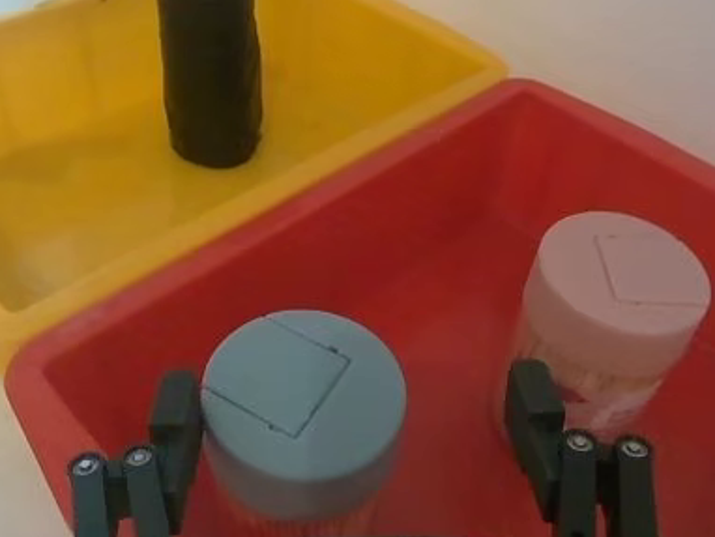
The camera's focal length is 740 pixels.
Measured from the camera, the pink-lidded jar at 616,296 is two hundred eight millimetres away.
Looking through the camera, the grey-lidded jar at 302,408 is about one hundred seventy millimetres away.
Looking through the camera, the point at 23,87 is about three hundred thirty-three millimetres away.
Between the point at 88,341 and the point at 384,405, the one closer to the camera is the point at 384,405.
